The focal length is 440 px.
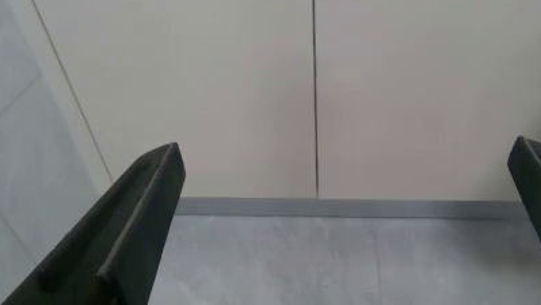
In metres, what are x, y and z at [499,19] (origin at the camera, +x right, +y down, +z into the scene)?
(0.301, -0.176, 0.562)

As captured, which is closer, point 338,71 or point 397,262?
point 338,71

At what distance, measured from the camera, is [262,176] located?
2.630 feet

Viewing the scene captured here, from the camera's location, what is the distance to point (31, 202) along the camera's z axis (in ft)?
2.193

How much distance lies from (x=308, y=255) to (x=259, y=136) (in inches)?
11.07

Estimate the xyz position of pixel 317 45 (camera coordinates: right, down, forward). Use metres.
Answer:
(0.066, -0.148, 0.617)

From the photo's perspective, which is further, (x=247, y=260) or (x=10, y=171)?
(x=247, y=260)

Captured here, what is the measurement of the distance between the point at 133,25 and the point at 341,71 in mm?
291

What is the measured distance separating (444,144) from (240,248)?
1.464 feet

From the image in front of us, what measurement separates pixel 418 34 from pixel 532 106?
226 mm

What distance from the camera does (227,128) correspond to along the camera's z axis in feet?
2.403

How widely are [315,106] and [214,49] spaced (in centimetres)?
17.0

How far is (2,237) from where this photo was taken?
60.8 cm

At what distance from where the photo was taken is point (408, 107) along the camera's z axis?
671 mm

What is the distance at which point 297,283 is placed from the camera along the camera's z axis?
0.818 metres

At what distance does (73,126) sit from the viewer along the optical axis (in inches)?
29.80

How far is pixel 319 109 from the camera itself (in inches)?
27.19

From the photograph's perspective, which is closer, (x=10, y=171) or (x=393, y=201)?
(x=10, y=171)

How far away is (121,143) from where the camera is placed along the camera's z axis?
775mm

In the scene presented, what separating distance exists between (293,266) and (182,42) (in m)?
0.462

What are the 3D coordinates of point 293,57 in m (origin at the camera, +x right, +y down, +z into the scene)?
(0.034, -0.134, 0.634)
